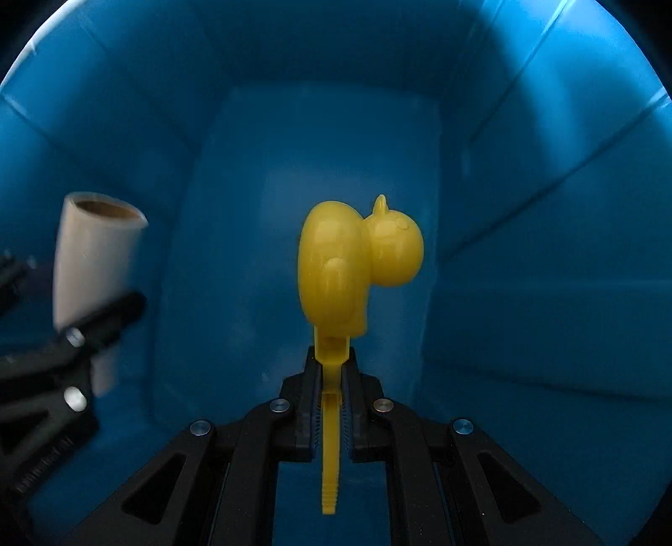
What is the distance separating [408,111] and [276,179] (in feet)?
0.667

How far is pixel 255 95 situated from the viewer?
0.992ft

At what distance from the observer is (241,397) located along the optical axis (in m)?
0.263

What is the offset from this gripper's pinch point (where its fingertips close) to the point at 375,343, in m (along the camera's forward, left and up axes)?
(0.124, -0.044, -0.021)

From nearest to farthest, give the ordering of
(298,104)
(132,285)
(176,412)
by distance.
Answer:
(132,285) → (176,412) → (298,104)

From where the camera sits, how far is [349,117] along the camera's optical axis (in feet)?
0.949

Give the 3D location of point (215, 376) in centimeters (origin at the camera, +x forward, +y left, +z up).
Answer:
(26.6, 13.3, -10.5)

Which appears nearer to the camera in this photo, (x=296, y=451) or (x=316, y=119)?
(x=296, y=451)

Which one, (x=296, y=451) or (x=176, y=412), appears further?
(x=176, y=412)

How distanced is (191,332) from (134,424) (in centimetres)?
16.5

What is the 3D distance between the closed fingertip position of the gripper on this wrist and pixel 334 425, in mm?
35

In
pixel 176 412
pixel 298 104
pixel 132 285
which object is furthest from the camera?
pixel 298 104

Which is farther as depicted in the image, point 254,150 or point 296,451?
point 254,150

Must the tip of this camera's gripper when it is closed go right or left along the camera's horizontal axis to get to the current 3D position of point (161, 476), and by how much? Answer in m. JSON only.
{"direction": "left", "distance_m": 0.048}

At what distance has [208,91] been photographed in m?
0.272

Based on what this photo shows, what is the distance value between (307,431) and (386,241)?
2.96 inches

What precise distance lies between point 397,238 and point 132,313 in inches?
4.89

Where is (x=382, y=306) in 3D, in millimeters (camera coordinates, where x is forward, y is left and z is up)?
(256, -52, -20)

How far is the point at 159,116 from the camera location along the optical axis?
21.0 cm

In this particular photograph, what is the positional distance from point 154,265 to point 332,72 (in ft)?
1.128

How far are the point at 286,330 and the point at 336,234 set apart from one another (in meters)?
0.192

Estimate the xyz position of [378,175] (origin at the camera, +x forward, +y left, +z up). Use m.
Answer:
(0.276, -0.055, 0.128)

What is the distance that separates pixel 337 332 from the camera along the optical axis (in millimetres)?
100

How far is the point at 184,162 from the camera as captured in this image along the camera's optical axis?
11.14 inches

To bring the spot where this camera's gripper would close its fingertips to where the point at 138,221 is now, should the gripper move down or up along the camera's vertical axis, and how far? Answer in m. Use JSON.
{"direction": "up", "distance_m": 0.069}

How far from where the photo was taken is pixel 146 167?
22.3 centimetres

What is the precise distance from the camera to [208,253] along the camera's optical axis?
0.280m
